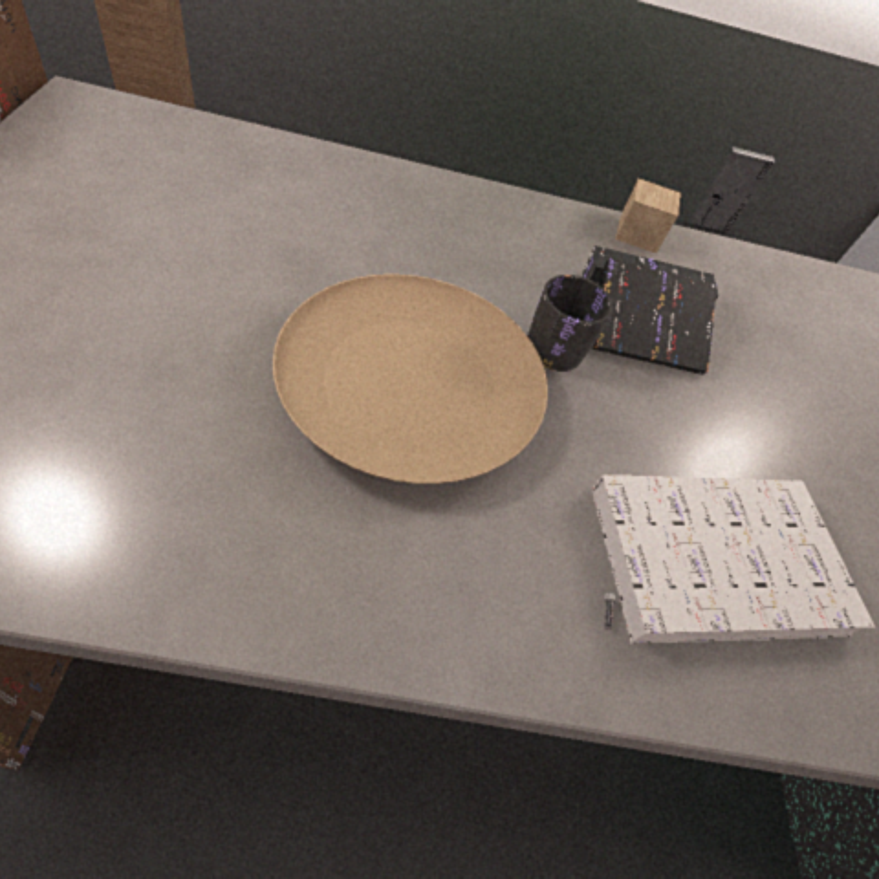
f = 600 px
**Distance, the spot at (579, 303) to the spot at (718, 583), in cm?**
28.7

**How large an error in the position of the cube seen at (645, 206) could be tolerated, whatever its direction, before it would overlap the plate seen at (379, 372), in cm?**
25.0

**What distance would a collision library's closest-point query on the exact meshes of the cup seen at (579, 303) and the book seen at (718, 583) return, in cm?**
13.0

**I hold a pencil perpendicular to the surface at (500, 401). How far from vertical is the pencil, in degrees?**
18

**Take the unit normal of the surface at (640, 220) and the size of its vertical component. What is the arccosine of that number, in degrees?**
90

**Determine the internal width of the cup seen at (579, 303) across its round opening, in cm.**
6.0

